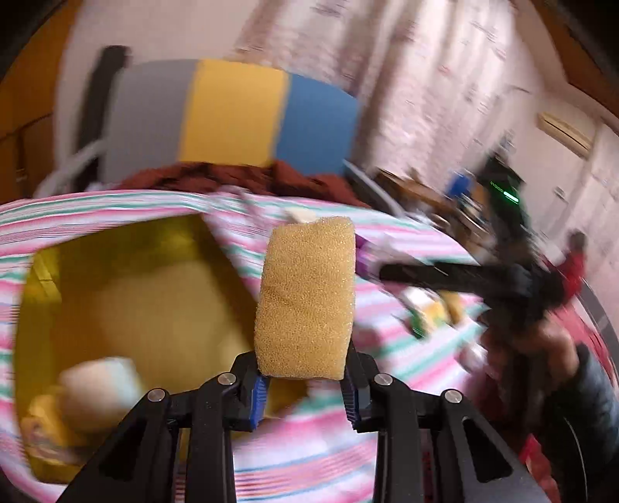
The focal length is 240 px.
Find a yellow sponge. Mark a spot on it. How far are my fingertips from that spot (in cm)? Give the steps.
Where the fingertips would meet: at (303, 332), depth ≈ 13.1 cm
Yellow sponge: at (308, 298), depth ≈ 8.4 cm
Ahead = object depth - fingertip depth = 8.4 - 13.1 = -4.7 cm
Right of the fingertips ≈ 0.2 cm
Down from the fingertips ≈ -2.5 cm
Distance = √(ahead² + right² + down²) = √((-4.7)² + 0.2² + (-2.5)²) = 5.3 cm
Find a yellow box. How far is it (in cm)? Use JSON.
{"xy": [128, 294], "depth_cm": 23.2}
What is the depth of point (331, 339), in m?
0.081
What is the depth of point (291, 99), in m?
0.811
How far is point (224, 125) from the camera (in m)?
0.776
